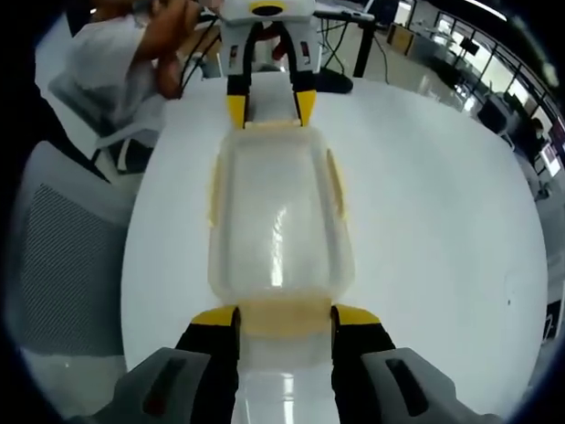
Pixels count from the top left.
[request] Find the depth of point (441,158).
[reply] 9.3in
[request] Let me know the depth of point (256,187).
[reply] 7.1in
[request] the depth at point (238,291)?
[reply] 5.2in
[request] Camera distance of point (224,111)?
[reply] 10.3in
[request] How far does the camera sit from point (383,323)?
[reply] 5.7in
